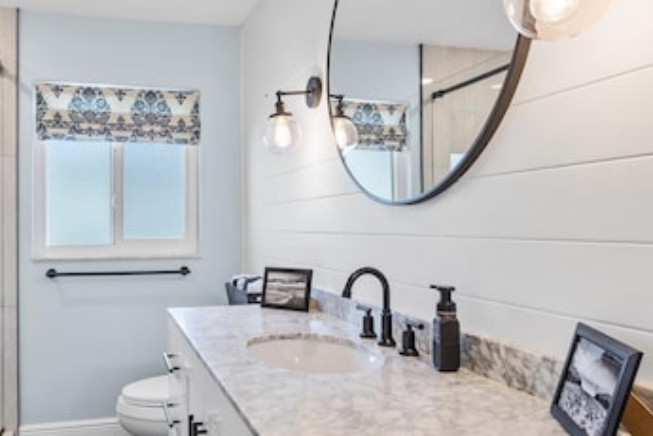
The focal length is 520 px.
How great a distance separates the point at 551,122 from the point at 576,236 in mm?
216

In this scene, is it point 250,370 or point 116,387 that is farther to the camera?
point 116,387

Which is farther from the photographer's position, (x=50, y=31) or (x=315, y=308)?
(x=50, y=31)

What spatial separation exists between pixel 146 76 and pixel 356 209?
5.41 feet

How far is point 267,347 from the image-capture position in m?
1.47

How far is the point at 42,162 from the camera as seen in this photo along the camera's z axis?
100 inches

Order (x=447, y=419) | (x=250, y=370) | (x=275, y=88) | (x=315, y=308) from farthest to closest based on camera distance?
(x=275, y=88) → (x=315, y=308) → (x=250, y=370) → (x=447, y=419)

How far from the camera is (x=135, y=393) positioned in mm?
2166

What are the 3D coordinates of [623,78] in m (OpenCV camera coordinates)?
(0.46, -0.22, 0.95)

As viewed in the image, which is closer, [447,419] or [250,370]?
[447,419]

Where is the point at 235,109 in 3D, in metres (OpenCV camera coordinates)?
(-0.54, -0.62, 2.95)

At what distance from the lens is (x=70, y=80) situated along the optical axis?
258cm

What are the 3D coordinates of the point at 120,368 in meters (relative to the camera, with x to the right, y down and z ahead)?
(-1.11, 0.81, 2.65)

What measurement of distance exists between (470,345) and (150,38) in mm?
2355

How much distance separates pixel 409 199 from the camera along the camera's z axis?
1434 millimetres

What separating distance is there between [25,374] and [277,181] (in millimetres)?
1641

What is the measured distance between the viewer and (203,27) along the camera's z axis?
287cm

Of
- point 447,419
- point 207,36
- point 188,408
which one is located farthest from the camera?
point 207,36

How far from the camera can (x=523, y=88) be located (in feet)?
3.72

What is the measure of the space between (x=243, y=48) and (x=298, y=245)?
1.34 meters

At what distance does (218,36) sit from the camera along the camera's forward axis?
2907 millimetres

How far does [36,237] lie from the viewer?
99.1 inches

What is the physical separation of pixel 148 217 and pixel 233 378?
1.96 metres
